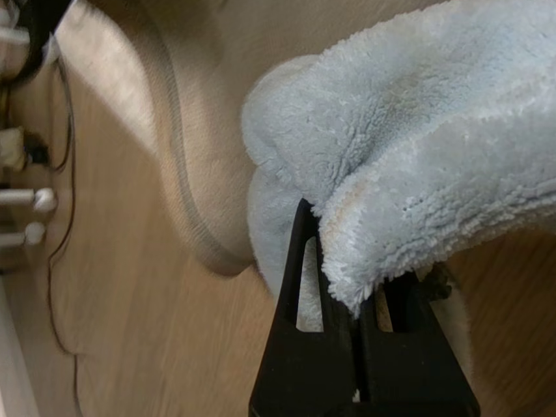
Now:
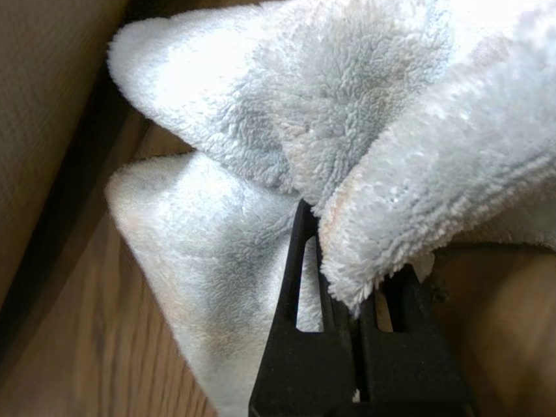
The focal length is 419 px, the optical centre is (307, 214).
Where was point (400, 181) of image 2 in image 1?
moved
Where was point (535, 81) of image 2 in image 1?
moved
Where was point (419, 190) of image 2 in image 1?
moved
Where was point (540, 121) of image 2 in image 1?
moved
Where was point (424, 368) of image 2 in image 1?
on the gripper
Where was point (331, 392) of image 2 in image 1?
on the gripper
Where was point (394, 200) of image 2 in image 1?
moved
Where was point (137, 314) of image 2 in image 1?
hidden
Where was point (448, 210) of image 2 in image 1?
moved
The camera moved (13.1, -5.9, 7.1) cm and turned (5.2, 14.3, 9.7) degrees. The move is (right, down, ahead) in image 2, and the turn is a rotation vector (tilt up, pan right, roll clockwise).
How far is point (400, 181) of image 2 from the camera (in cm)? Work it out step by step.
In image 1: it moved, so can't triangulate
Depth ≈ 8.5 cm
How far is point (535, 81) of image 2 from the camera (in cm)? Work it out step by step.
In image 1: it moved, so can't triangulate
Depth ≈ 7.9 cm
